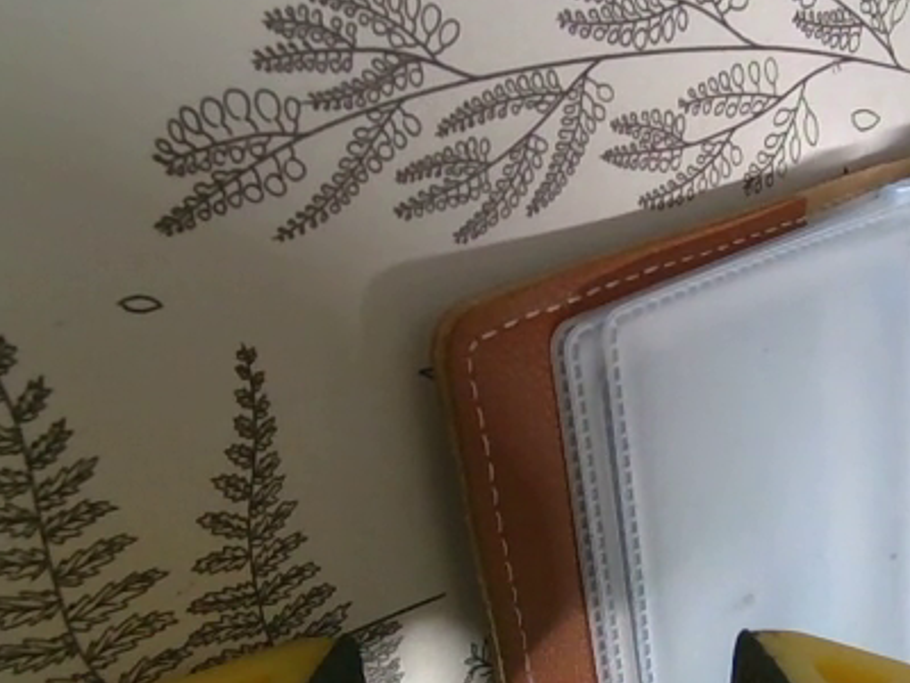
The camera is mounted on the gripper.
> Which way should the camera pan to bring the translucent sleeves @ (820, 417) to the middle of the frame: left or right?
right
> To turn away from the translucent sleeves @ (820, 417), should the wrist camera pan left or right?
left
